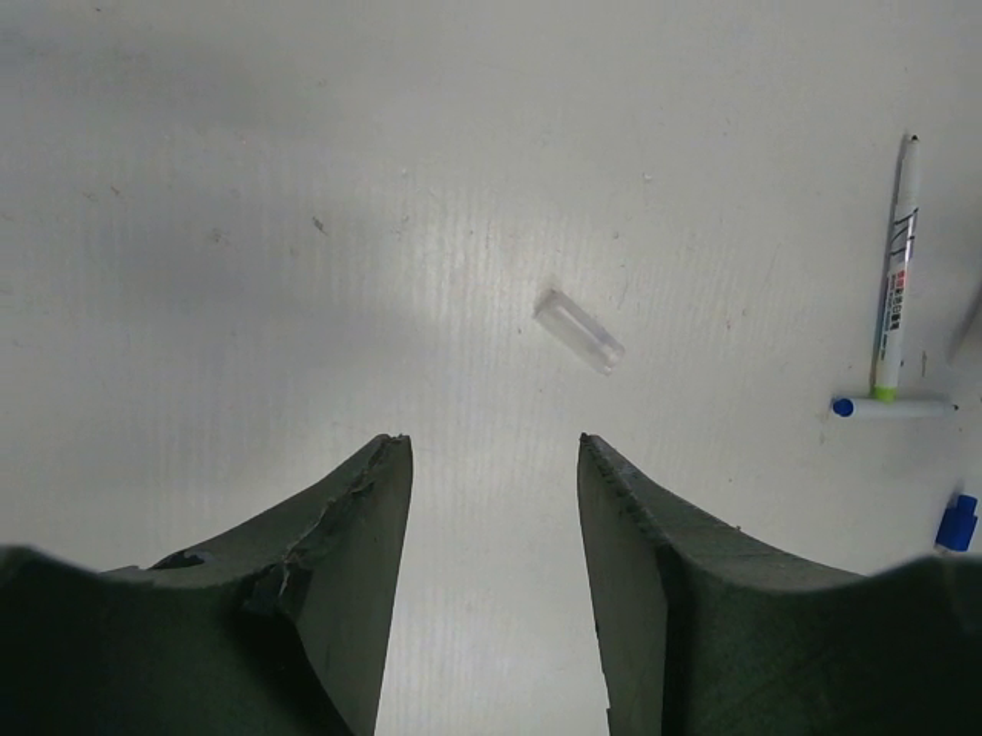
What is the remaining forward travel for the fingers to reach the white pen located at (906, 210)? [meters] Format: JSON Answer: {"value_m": 0.167}
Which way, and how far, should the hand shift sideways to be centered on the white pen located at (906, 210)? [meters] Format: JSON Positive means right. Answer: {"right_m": 0.199}
